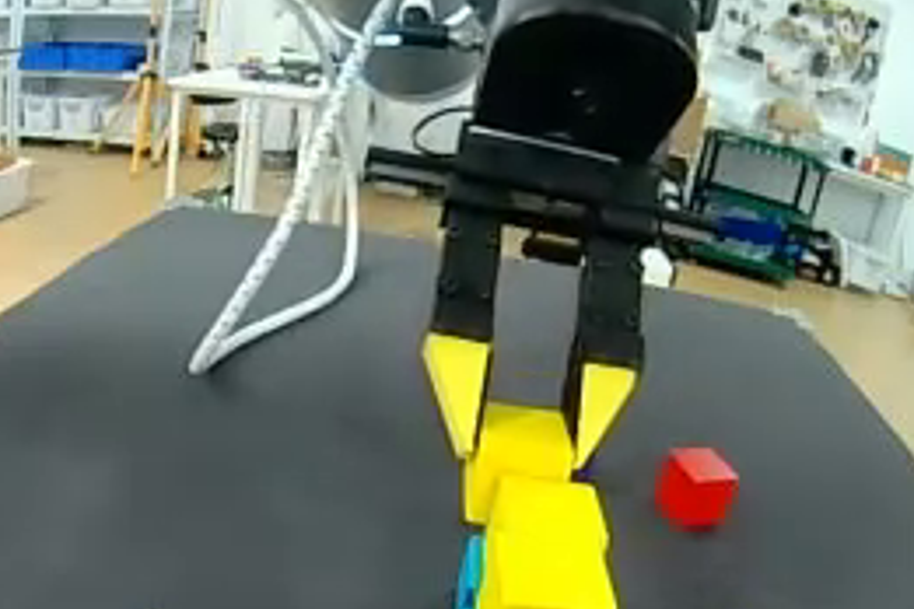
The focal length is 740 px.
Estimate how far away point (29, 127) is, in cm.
409.6
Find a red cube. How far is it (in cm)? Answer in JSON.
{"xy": [698, 484], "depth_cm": 36.3}
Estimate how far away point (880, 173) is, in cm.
409.8
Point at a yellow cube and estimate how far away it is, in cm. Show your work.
Position in the image: (527, 439)
Edges: (467, 463), (572, 463)
Apparent size = 572 − 467 = 105 px
Physical size ≈ 3.4 cm
Depth = focal length × physical size / apparent size = 740 × 3.4 / 105 = 24.0 cm
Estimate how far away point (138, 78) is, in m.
3.894
